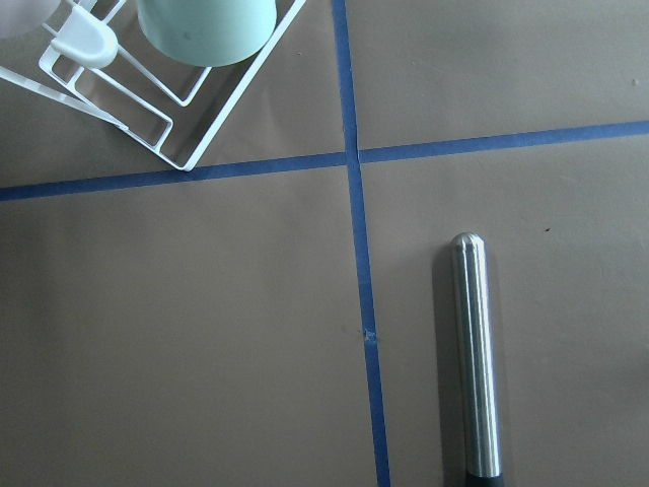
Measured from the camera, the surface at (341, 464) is 36.2 centimeters away.
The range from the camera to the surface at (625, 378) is 35.1 centimeters.
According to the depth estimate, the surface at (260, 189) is 35.3 centimeters from the camera.
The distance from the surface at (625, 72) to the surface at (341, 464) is 35.7 centimeters.
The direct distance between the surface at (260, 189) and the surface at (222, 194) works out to 2.9 centimeters.
